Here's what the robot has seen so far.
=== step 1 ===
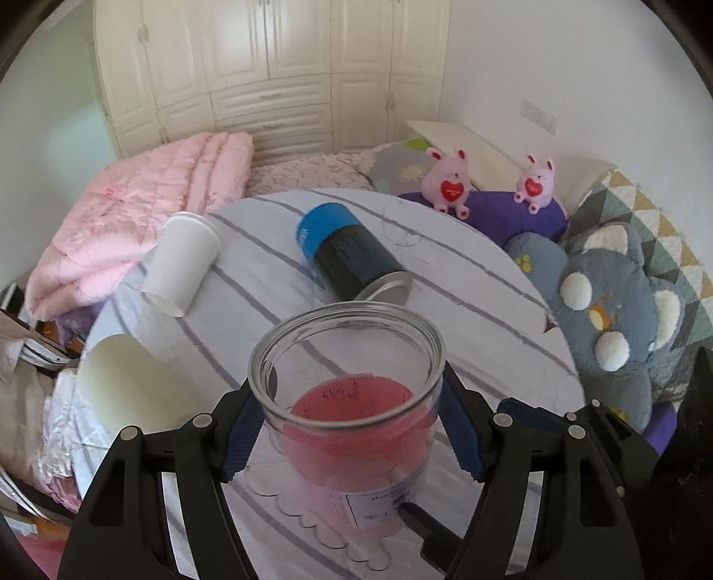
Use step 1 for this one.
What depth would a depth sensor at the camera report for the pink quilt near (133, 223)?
Roughly 635 mm.
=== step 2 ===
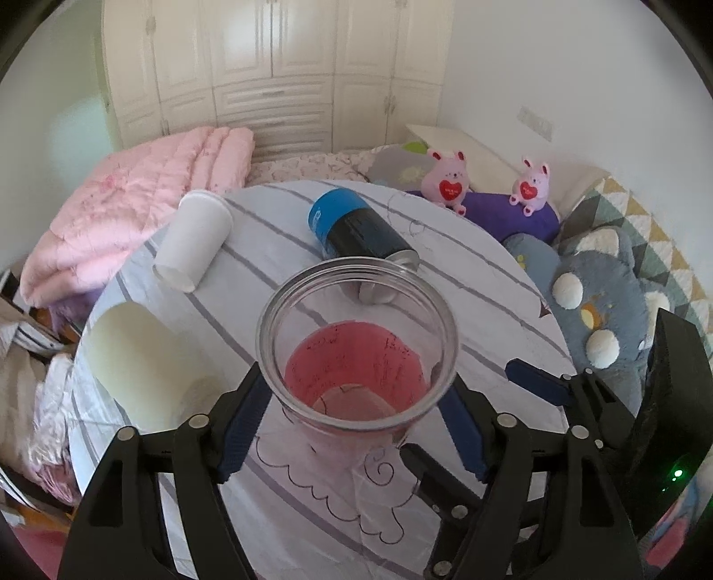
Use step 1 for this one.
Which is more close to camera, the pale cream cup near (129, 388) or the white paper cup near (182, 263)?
The pale cream cup.
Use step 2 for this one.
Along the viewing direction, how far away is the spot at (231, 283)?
Roughly 259 mm.
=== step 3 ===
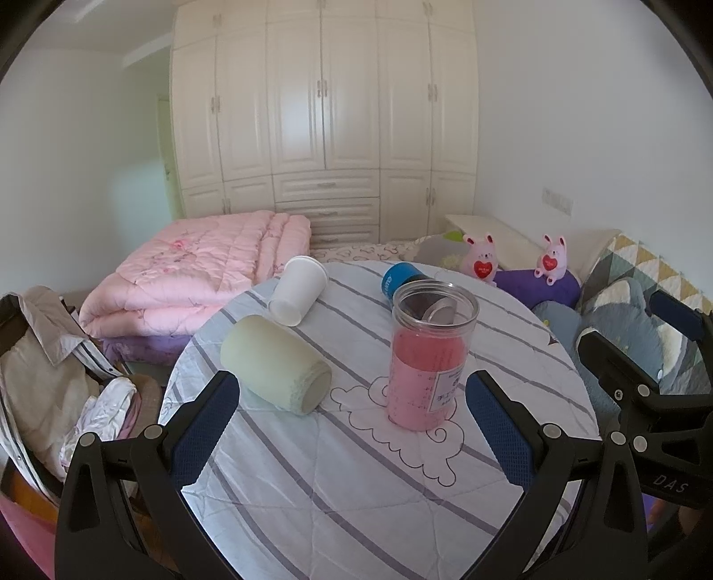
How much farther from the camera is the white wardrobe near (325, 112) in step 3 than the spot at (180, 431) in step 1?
1563 mm.
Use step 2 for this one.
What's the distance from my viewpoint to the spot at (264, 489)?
Roughly 147 mm.
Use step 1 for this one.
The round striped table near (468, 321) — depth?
Roughly 243 mm.
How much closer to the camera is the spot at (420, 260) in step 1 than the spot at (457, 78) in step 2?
1009 mm.
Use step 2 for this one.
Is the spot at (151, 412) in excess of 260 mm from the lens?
No.
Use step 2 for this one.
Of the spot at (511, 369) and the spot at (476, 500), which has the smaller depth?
The spot at (476, 500).
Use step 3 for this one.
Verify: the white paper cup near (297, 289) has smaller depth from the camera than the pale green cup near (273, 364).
No.
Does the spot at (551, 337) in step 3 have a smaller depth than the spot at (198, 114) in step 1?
Yes.
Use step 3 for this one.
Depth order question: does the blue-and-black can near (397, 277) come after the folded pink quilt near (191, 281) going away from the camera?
No.
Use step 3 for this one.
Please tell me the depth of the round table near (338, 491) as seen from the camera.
Roughly 187 mm.
